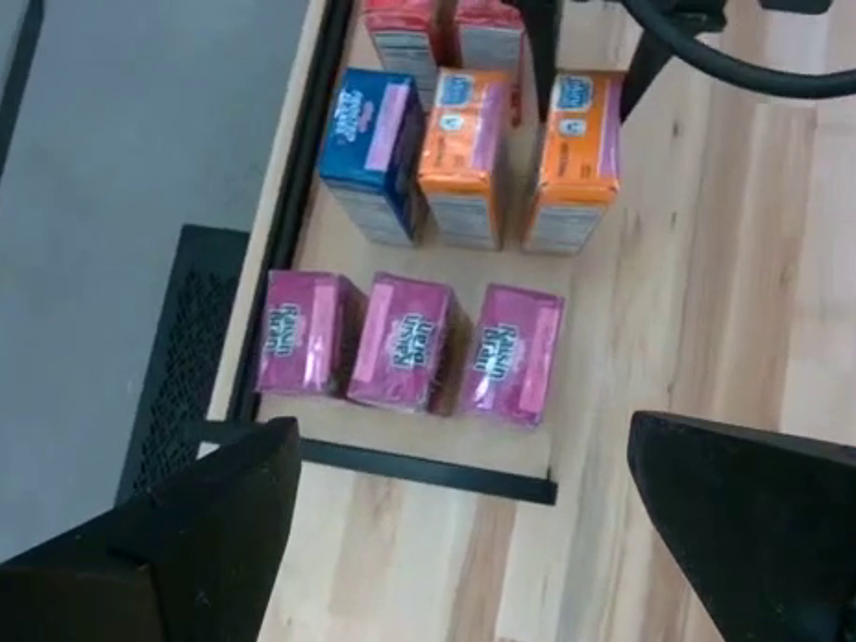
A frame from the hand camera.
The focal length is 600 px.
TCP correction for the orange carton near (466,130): right 2.4 cm, up 5.1 cm
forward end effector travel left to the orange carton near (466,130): 27.2 cm
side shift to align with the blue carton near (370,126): left 3.3 cm
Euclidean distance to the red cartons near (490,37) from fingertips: 34.5 cm
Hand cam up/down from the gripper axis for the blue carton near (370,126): up
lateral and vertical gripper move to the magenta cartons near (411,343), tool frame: left 0.8 cm, down 6.1 cm
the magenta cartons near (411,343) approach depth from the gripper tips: 21.7 cm
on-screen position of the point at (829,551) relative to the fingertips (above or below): below
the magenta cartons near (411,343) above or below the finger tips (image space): above
